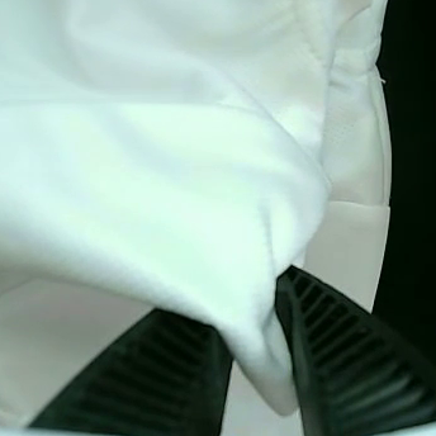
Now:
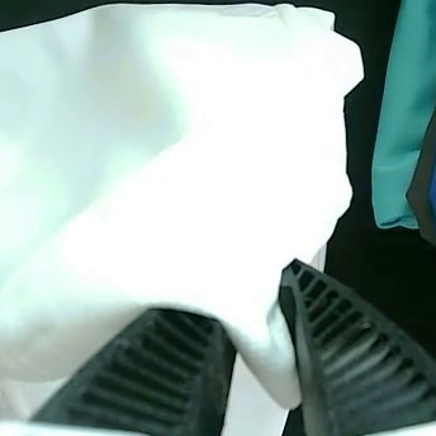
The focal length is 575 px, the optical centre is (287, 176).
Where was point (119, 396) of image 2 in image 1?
on the gripper
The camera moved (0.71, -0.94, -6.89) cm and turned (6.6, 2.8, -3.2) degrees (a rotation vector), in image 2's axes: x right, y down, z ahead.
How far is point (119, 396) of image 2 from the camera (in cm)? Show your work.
In image 1: it moves with the camera, so can't triangulate
Depth by eye ≈ 9.0 cm
